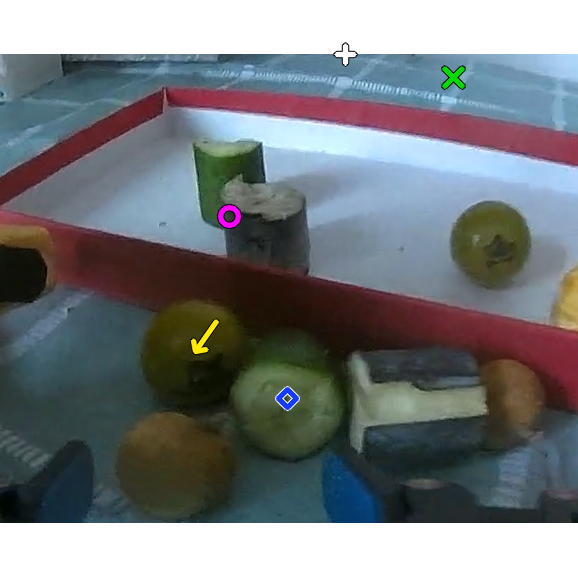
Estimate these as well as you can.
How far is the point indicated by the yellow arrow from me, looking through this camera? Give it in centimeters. 19.1 centimetres
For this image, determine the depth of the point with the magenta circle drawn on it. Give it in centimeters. 25.3 centimetres
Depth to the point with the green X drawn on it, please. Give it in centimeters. 56.1 centimetres
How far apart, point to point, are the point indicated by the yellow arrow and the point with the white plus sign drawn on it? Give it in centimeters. 51.2 centimetres
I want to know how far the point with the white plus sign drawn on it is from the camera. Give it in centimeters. 62.4 centimetres
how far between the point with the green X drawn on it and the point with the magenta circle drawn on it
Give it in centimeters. 39.3 centimetres
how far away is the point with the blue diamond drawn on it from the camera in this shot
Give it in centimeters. 17.7 centimetres
